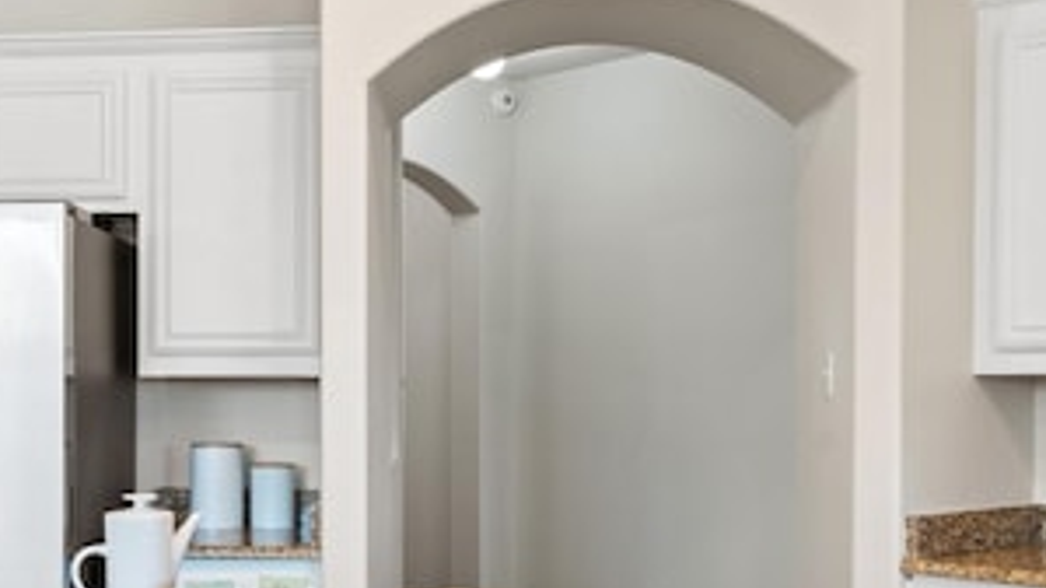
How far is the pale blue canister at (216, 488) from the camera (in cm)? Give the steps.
Opposite edges: (219, 441), (219, 546)
Real size ≈ 30.2 cm
Apparent size = 546 − 441 = 105 px
Focal length ≈ 1480 px
Distance from the camera = focal length × real size / apparent size = 1480 × 30.2 / 105 = 425.7 cm
